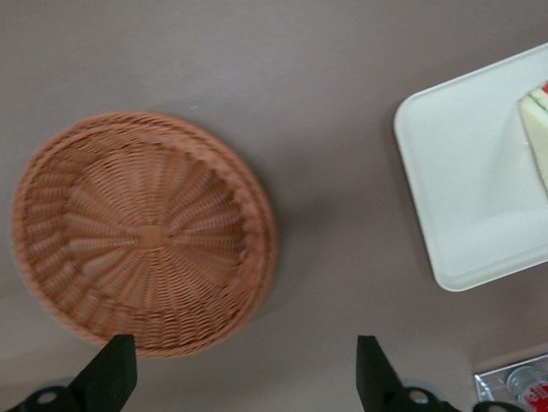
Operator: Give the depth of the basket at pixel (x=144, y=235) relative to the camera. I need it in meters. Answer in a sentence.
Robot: From where the picture was taken, the basket at pixel (x=144, y=235) is about 0.456 m away.
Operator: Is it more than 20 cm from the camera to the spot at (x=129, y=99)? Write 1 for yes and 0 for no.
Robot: 1
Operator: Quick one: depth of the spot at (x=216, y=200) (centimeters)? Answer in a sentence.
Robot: The camera sees the spot at (x=216, y=200) at a depth of 44.6 cm.
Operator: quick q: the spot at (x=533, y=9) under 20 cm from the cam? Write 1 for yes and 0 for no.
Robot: 0
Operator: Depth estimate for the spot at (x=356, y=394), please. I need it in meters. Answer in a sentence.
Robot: From the lens, the spot at (x=356, y=394) is about 0.543 m away.
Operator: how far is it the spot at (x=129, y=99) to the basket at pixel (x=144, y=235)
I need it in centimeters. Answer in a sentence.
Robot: The direct distance between the spot at (x=129, y=99) and the basket at pixel (x=144, y=235) works out to 15.9 cm.
